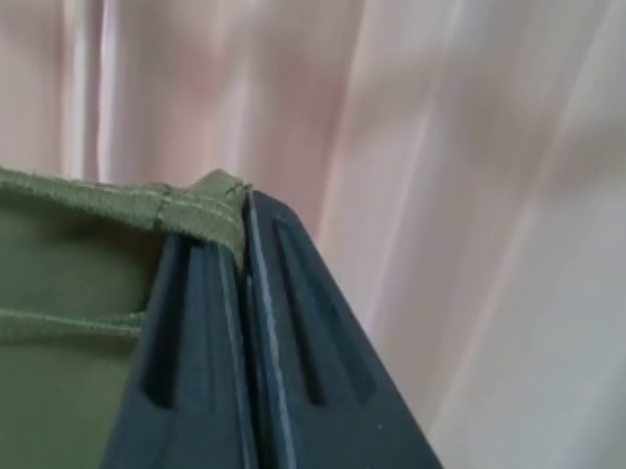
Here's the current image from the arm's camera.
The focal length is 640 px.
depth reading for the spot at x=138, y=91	66.6 centimetres
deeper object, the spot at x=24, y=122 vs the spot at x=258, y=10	The spot at x=24, y=122
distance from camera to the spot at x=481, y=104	59.8 centimetres
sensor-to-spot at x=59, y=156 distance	74.9 centimetres
